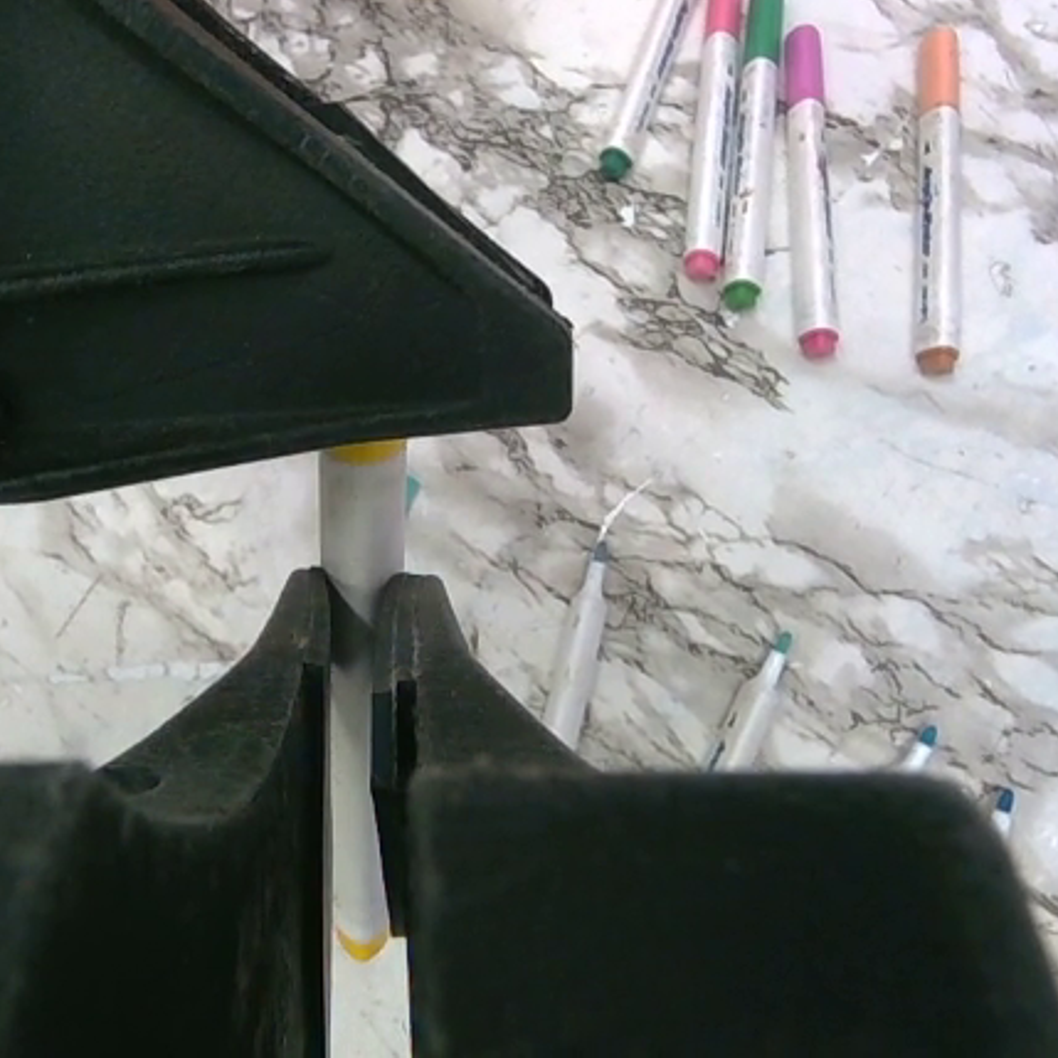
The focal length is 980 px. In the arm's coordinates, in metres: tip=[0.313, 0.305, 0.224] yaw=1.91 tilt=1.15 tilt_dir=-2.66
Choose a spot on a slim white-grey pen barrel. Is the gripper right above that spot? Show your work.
Slim white-grey pen barrel: pixel (363, 529)
Going straight down, the gripper lands at: (369, 589)
Offset right in the image ≈ 0.002 m
Offset up in the image ≈ 0.008 m
Image right, in the arm's axes = (cos(yaw), sin(yaw)) = (cos(1.91), sin(1.91)) = (-0.333, 0.943)
Image up, in the arm's axes = (-sin(yaw), cos(yaw)) = (-0.943, -0.333)
Move = offset right × image right + offset up × image up = 0.002 × (-0.333, 0.943) + 0.008 × (-0.943, -0.333) = (-0.008, -0.001) m
Target = tip + move = (0.313, 0.305) + (-0.008, -0.001) = (0.305, 0.304) m
Distance to move = √((-0.008)² + (-0.001)²) = 0.008 m
Lined up (within 0.02 m)? 0.008 < 0.02, so yes
